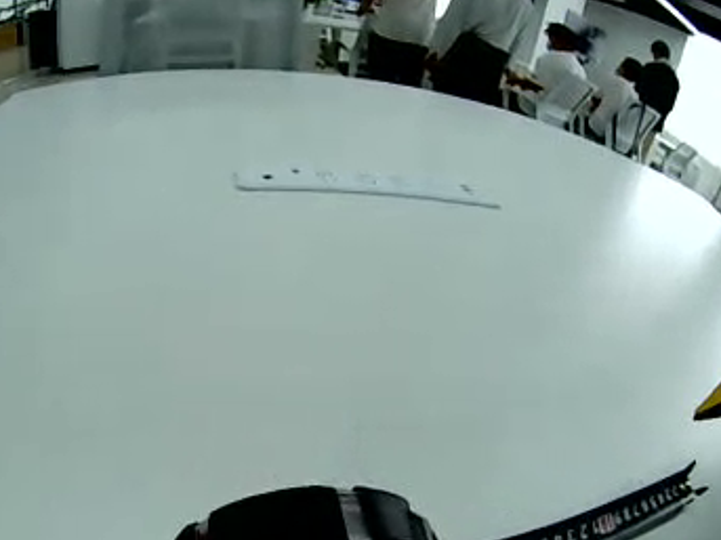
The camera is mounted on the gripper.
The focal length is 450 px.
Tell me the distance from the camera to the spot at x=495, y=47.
~211.0 cm.

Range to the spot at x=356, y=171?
~47.8 cm.

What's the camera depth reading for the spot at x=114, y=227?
~31.7 cm.

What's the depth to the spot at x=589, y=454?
~23.6 cm.

